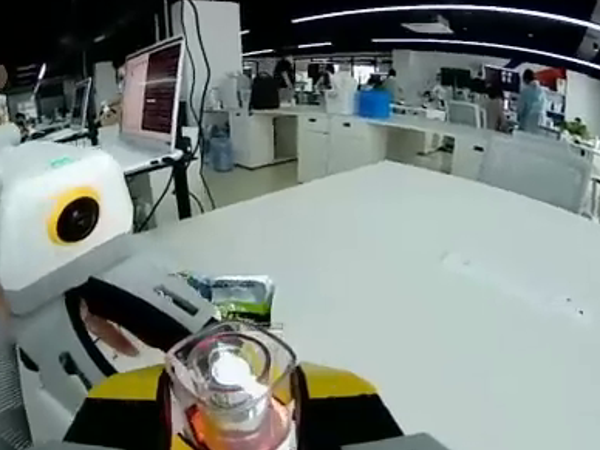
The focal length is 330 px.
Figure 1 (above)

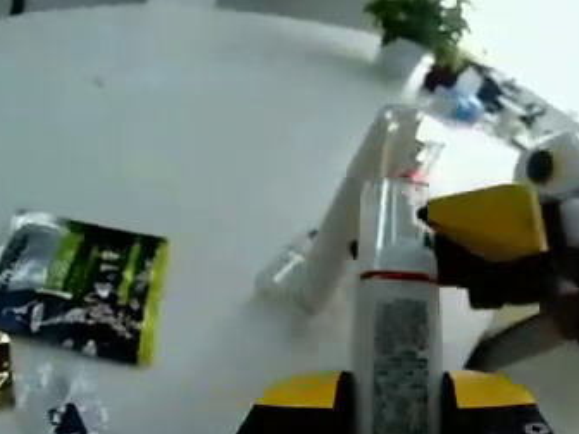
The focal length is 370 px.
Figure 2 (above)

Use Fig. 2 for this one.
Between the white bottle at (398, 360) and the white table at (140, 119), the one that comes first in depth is the white bottle.
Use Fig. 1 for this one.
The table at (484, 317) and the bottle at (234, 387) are 381 mm apart.
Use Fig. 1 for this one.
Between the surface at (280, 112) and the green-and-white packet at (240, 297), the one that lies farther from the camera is the surface at (280, 112).
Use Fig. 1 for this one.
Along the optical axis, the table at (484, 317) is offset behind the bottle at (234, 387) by 267 mm.
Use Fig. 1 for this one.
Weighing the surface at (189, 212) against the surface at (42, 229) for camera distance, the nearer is the surface at (42, 229).
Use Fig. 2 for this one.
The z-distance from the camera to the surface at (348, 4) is 2382 mm.
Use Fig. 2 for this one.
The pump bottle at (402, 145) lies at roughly 181 mm from the camera.
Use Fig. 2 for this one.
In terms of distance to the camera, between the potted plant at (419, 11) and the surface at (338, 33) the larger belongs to the surface at (338, 33).
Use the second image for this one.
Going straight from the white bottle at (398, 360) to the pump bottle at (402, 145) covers 119 mm.
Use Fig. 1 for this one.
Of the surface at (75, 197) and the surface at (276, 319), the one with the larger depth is the surface at (276, 319).
